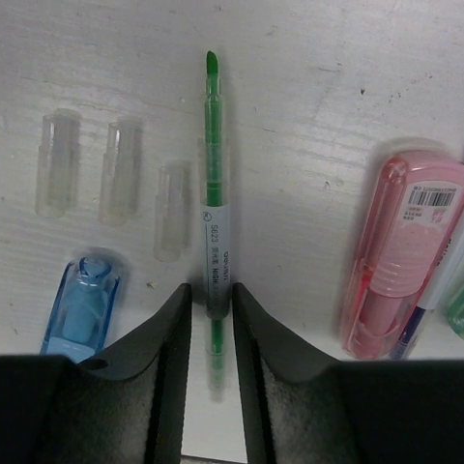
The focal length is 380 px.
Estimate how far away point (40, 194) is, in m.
0.133
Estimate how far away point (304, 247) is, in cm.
14.0
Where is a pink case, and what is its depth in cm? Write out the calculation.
Pixel: (396, 253)
Edges: (361, 236), (431, 270)
Size in pixels = sqrt((431 - 361)^2 + (270 - 236)^2) = 78 px
Physical size: about 2.6 cm
Depth = focal length * physical size / size in pixels = 380 * 2.6 / 78 = 12.7 cm
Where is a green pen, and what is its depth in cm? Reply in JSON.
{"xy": [214, 222], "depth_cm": 13.0}
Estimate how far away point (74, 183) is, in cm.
13.0
